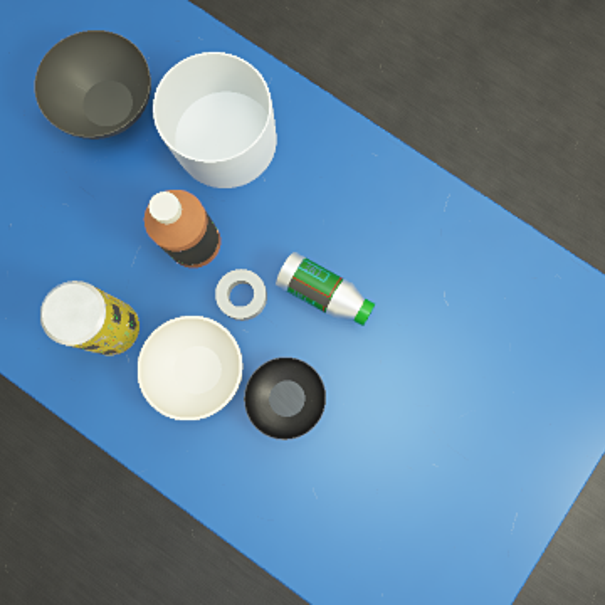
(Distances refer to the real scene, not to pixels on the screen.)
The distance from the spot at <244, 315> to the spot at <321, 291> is 3.8 inches.
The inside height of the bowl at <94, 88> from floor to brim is 2.0 inches.
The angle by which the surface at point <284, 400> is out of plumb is 90 degrees.
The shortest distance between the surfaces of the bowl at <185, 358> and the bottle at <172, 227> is 2.6 inches.
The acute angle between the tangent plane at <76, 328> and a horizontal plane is 1 degree.
